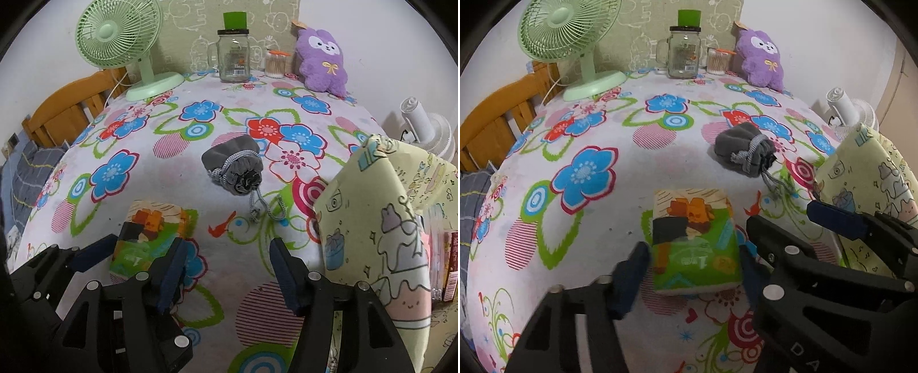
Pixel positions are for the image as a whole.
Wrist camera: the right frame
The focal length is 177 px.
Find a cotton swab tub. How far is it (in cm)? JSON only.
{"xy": [717, 60], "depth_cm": 36.5}
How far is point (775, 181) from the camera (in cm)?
17.2
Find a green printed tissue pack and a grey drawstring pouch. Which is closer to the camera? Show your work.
Green printed tissue pack: pixel (695, 241), depth: about 10.7 cm
Grey drawstring pouch: pixel (746, 150), depth: about 15.0 cm
Compare the depths: 10.7 < 15.0
Closer to the camera: green printed tissue pack
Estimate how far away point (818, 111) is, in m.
0.611
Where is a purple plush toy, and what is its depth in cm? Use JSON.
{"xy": [762, 58], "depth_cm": 32.7}
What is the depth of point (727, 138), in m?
0.160
